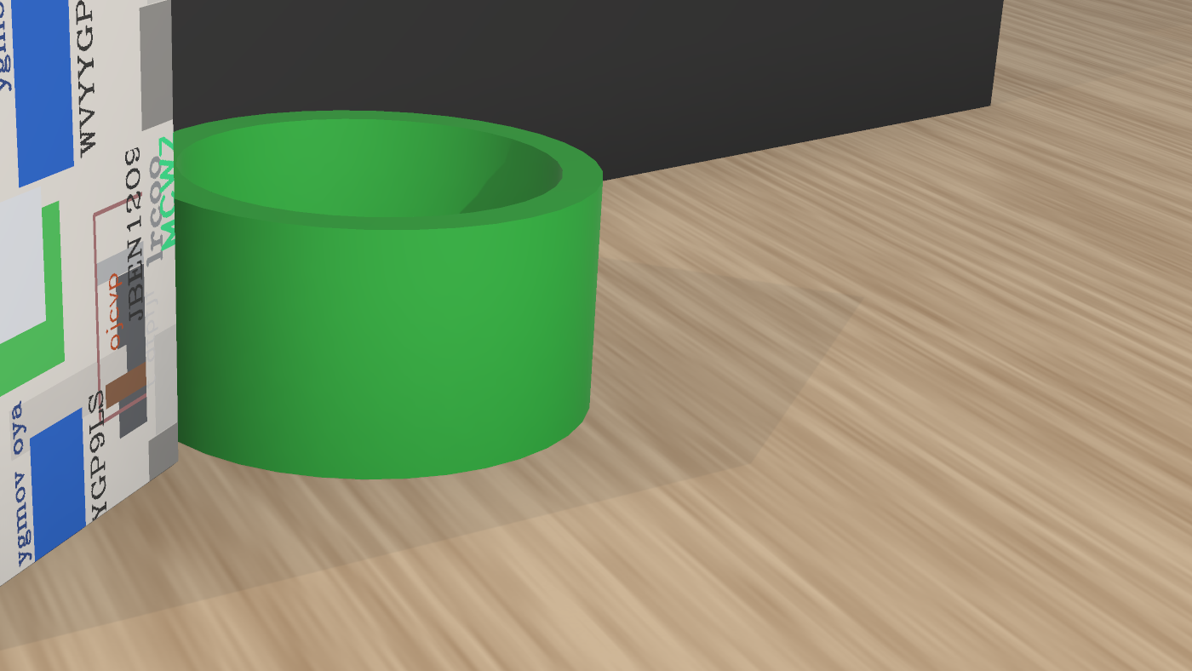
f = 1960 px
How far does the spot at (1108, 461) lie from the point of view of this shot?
In camera coordinates, the spot at (1108, 461) has a depth of 39.1 cm.
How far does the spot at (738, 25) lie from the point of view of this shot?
In camera coordinates, the spot at (738, 25) has a depth of 59.6 cm.
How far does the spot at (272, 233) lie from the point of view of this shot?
In camera coordinates, the spot at (272, 233) has a depth of 34.8 cm.
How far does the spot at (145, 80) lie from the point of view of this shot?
In camera coordinates, the spot at (145, 80) has a depth of 33.1 cm.
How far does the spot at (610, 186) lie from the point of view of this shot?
In camera coordinates, the spot at (610, 186) has a depth of 56.8 cm.
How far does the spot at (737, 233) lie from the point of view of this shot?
In camera coordinates, the spot at (737, 233) has a depth of 52.9 cm.
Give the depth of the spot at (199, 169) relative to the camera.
The camera is separated from the spot at (199, 169) by 40.1 cm.
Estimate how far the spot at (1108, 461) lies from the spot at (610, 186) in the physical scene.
distance from the spot at (610, 186) to the spot at (1108, 461) is roughly 21.3 cm
